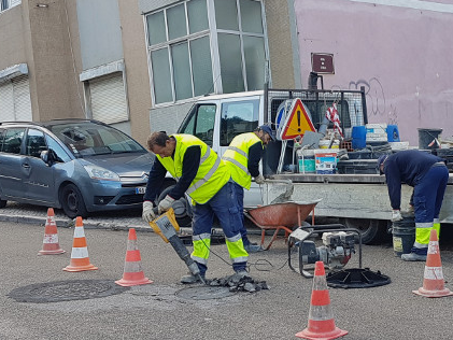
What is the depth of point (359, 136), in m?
11.023
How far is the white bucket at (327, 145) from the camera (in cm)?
1050.8
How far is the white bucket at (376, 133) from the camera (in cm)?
1103.9
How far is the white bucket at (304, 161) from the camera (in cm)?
1033.6
